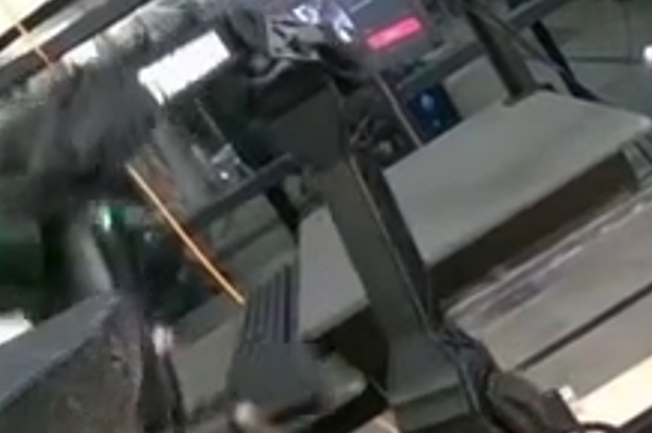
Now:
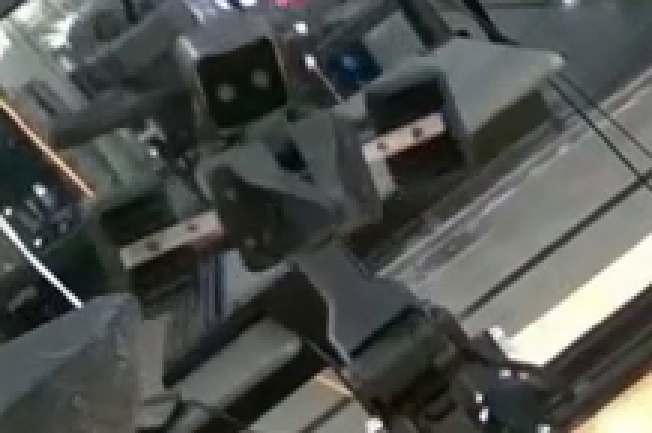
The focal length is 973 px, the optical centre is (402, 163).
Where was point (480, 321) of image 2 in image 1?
[541, 375]
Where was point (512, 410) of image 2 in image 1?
out of view
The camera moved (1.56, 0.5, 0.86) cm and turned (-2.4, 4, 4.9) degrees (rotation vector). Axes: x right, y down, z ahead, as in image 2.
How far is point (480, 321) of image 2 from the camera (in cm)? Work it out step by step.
Same point in image 1: (541, 375)
Lens distortion: small
With the camera's turn undone = (541, 375) rotated by (2.4, -4, -4.9) degrees = (487, 322)
Parallax in x = 487 - 480 = 7 px, too small to triangulate
Depth by eye: about 311.0 cm
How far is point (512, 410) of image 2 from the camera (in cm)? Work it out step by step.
Same point in image 1: out of view, so can't triangulate
Depth by eye: about 73.8 cm
